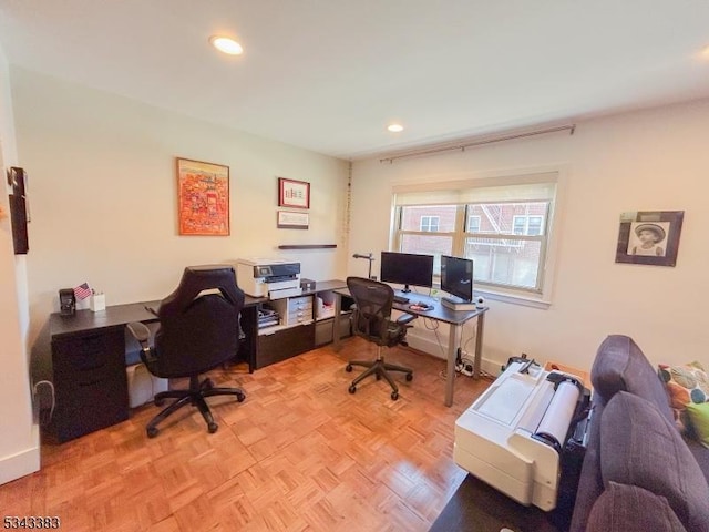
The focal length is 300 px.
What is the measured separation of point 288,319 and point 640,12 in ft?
10.3

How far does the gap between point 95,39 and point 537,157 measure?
10.4 ft

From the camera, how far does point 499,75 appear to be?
71.1 inches

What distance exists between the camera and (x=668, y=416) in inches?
50.3

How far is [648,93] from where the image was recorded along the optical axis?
195 cm

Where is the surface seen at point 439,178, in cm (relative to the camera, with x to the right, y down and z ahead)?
(93, -96, 329)

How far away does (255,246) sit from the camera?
10.9 ft

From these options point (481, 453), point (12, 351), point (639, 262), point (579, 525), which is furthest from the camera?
point (639, 262)

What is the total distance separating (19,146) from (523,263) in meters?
4.02

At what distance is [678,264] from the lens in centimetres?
210

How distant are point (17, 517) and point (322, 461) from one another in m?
1.47

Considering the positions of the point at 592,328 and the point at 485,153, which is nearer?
the point at 592,328

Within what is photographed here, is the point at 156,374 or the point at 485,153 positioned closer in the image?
the point at 156,374

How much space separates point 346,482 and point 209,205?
2558mm

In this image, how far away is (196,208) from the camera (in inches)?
111

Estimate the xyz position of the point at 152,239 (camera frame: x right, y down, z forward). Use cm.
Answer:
(-175, -23, 259)

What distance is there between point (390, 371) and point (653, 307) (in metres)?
2.16

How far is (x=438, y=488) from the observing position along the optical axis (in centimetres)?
168

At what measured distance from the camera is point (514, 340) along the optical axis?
2881 millimetres

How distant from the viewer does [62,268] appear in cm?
221

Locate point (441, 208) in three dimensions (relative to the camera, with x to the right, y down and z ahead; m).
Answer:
(0.99, -0.65, 3.40)

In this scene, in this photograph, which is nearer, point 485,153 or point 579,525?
point 579,525

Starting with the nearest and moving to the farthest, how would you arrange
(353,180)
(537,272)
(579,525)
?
(579,525) → (537,272) → (353,180)
